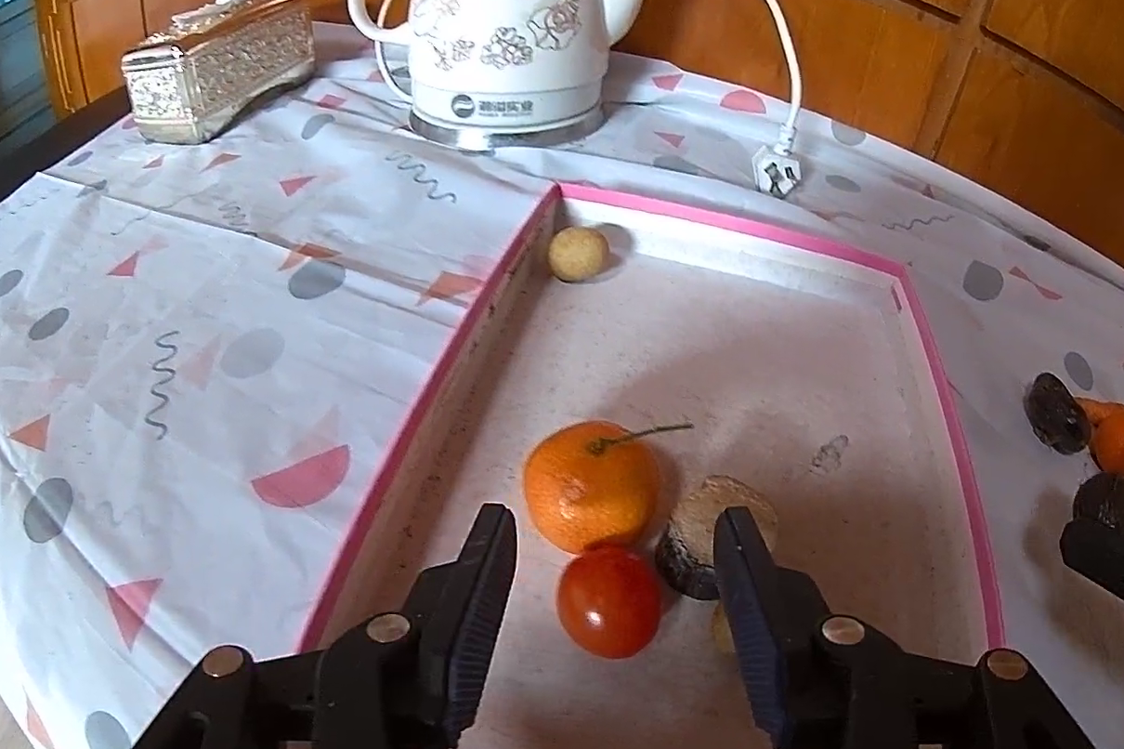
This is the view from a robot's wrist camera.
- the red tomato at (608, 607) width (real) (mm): 27
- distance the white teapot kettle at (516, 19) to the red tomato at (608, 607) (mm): 333
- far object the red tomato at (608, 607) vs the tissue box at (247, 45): tissue box
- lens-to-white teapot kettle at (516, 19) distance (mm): 307
